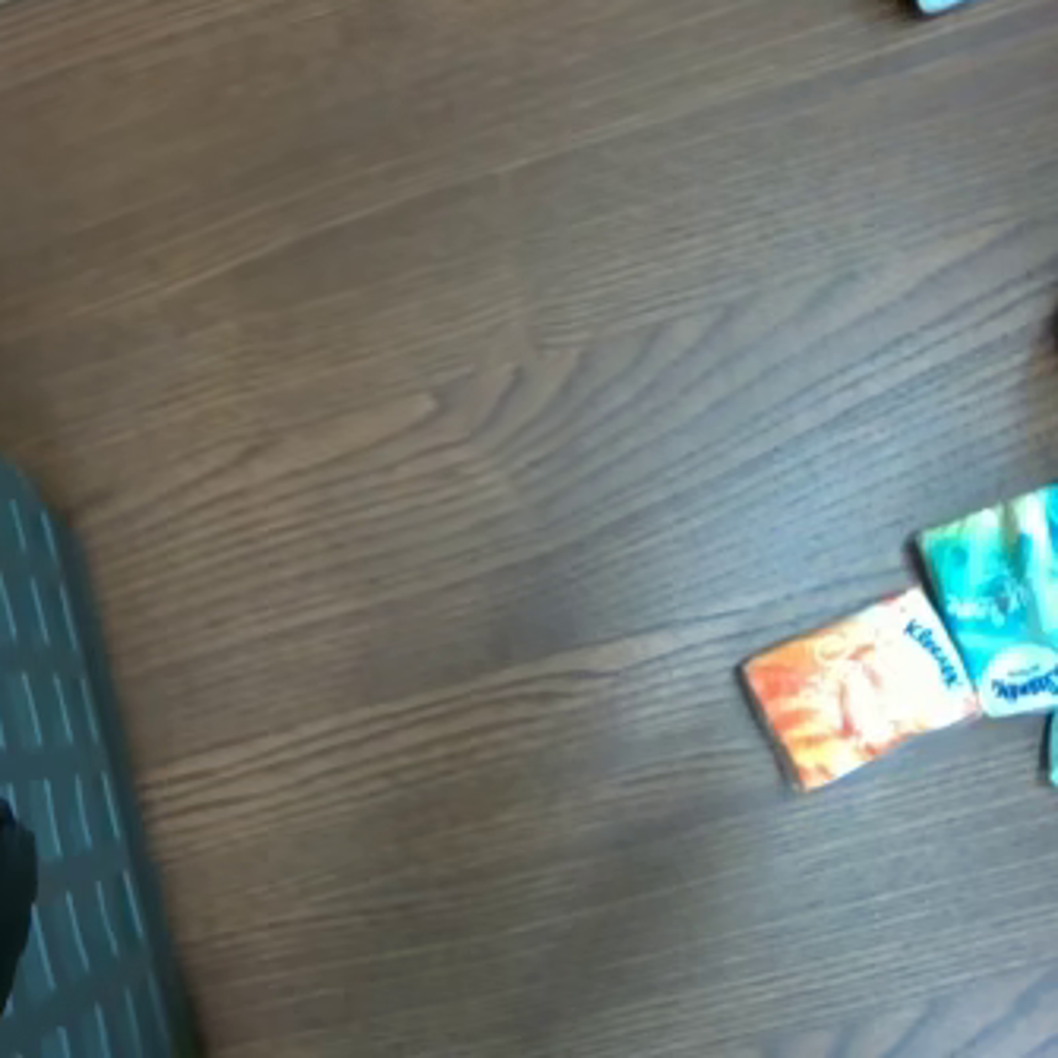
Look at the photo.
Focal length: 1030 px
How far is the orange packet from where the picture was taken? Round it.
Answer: 37 centimeters
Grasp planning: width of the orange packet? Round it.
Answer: 5 centimeters
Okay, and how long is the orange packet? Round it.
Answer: 7 centimeters
